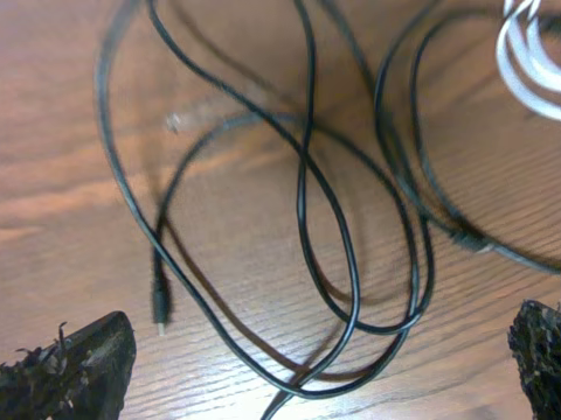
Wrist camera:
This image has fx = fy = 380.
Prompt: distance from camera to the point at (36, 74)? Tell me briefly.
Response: Roughly 27.5 cm.

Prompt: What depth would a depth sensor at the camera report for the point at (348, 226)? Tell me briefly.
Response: Close to 23.8 cm.

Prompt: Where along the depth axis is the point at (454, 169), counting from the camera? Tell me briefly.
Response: The depth is 23.4 cm.

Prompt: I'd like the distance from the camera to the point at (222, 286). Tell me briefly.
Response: It's 24.3 cm away.

